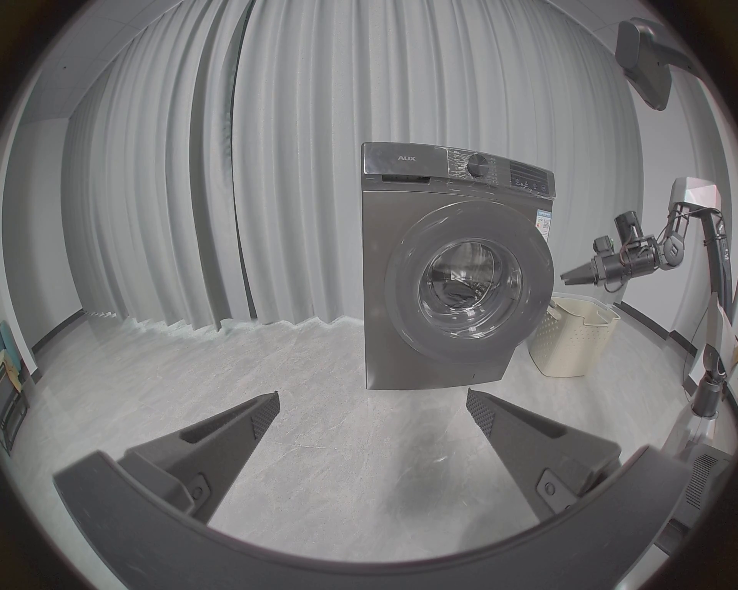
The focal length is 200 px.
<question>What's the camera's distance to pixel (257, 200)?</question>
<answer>Pixel (257, 200) sits about 96.5 centimetres away.</answer>
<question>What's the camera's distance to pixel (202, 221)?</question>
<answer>Pixel (202, 221) sits about 87.9 centimetres away.</answer>
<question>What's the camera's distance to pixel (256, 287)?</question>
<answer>Pixel (256, 287) sits about 112.9 centimetres away.</answer>
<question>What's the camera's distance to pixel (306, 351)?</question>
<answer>Pixel (306, 351) sits about 101.6 centimetres away.</answer>
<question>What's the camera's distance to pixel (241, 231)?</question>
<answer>Pixel (241, 231) sits about 98.6 centimetres away.</answer>
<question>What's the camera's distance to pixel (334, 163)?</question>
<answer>Pixel (334, 163) sits about 92.0 centimetres away.</answer>
